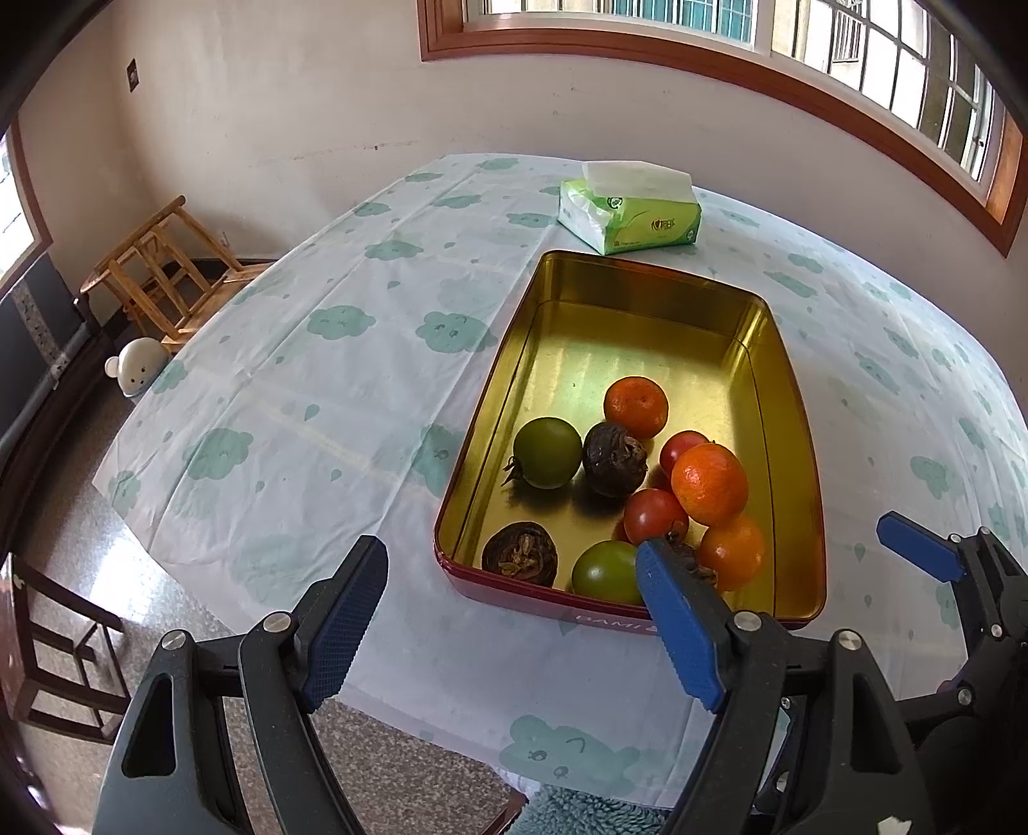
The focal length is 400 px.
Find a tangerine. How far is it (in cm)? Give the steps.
Pixel: (633, 401)
Edge pixels: (609, 388), (666, 423)
Span in pixels = √((666 − 609)² + (423 − 388)²) = 67 px
Physical span ≈ 3.8 cm
Depth = focal length × physical span ÷ span in pixels = 400 × 3.8 ÷ 67 = 22.7 cm
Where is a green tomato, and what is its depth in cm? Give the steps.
Pixel: (547, 444)
Edge pixels: (543, 489), (550, 417)
Span in pixels = √((550 − 543)² + (489 − 417)²) = 72 px
Physical span ≈ 3.6 cm
Depth = focal length × physical span ÷ span in pixels = 400 × 3.6 ÷ 72 = 20.0 cm
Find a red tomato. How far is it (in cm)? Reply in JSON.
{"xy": [651, 511], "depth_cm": 17.2}
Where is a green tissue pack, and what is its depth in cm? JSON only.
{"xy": [622, 207], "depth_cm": 32.4}
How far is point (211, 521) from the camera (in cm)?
20.0
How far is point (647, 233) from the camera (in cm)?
34.4
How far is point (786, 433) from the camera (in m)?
0.197
